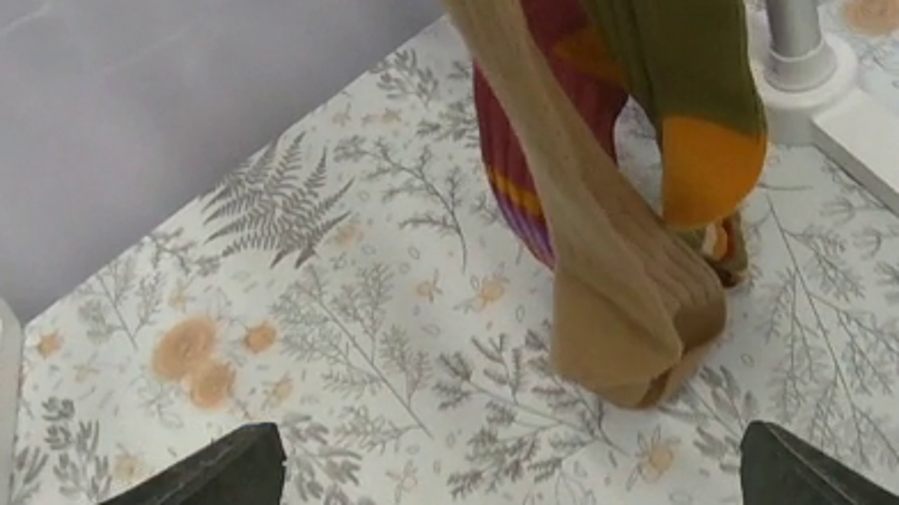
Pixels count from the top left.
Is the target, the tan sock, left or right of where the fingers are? right
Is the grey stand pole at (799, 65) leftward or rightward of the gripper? right
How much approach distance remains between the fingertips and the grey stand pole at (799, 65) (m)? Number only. 0.305
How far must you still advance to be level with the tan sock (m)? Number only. 0.099
